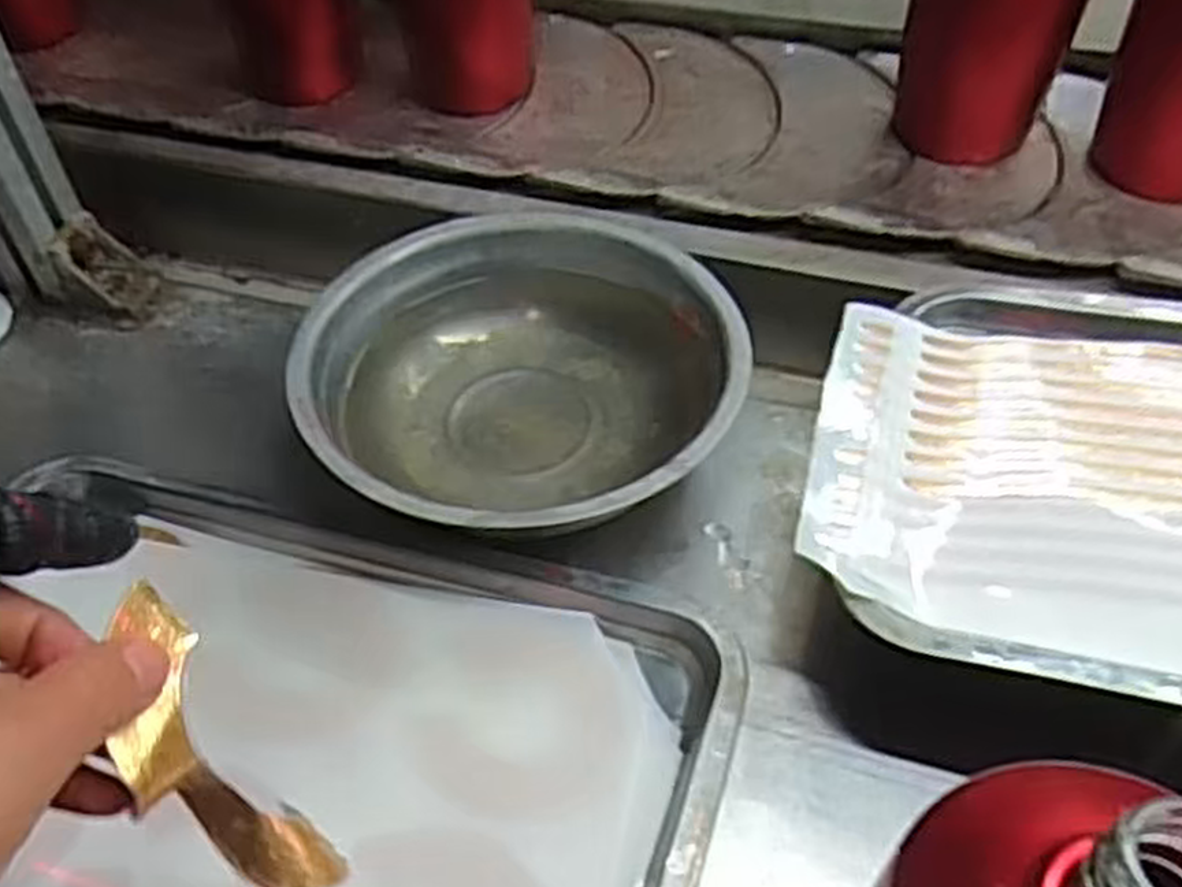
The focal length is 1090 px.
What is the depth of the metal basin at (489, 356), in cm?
50.4
